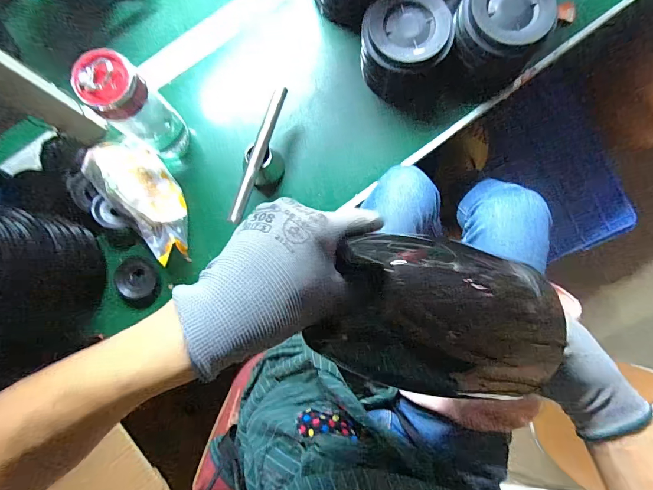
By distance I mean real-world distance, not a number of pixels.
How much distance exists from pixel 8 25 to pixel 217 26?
31.6 cm

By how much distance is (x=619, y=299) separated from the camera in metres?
1.273

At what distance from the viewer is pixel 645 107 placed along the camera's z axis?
102.8 centimetres

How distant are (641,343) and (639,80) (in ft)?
2.891

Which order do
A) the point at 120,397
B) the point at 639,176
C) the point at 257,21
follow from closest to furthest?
the point at 120,397, the point at 257,21, the point at 639,176

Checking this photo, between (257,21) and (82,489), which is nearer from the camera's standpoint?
(82,489)

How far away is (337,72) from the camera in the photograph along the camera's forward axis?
0.558m

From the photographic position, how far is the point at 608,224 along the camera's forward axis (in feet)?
3.002

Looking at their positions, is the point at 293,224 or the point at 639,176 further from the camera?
the point at 639,176

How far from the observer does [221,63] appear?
621mm

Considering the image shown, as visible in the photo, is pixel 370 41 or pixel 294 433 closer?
pixel 294 433

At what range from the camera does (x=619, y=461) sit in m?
0.301

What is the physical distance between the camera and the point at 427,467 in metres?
0.400

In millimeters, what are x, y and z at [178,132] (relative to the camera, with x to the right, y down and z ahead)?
(-219, -166, 523)

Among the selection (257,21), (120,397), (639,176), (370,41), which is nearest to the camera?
(120,397)

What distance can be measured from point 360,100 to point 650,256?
51.81 inches

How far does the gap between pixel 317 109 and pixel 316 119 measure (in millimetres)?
16

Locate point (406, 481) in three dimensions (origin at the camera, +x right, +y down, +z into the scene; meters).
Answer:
(0.081, 0.239, 0.359)

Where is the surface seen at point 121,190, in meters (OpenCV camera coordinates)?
(-0.282, -0.075, 0.488)

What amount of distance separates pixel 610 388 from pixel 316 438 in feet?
0.951

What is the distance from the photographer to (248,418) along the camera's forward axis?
1.607 ft

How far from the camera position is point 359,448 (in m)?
0.385

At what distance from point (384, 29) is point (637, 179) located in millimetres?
1289
